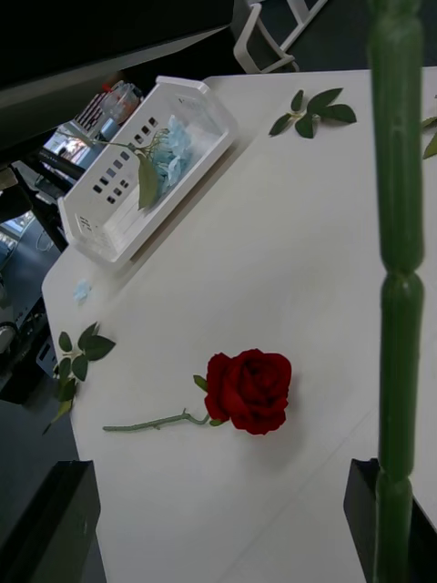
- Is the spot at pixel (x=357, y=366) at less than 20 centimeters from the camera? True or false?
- false
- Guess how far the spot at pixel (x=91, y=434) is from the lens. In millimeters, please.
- Estimated at 538 millimeters.
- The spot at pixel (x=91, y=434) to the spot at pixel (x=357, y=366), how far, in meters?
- That's roughly 0.406 meters.
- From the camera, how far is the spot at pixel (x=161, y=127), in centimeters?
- That's 82.2 centimeters.
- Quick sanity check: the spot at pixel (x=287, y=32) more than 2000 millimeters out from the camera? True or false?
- true
